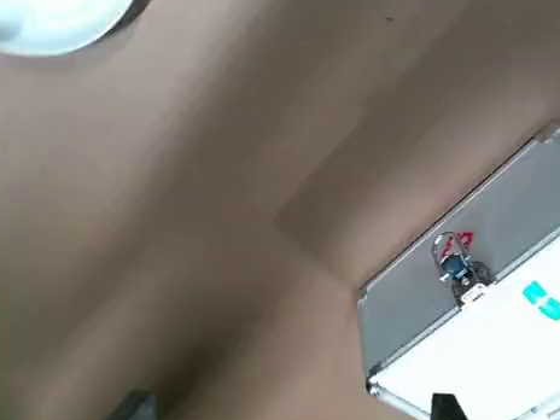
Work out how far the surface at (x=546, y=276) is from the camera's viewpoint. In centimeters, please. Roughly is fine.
~31 centimeters.
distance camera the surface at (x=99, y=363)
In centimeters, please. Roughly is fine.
~54 centimeters.
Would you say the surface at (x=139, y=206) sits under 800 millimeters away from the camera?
Yes.
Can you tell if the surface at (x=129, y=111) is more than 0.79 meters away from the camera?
No.
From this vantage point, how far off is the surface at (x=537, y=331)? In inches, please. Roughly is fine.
~13 inches.
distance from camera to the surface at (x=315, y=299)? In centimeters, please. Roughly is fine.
~48 centimeters.
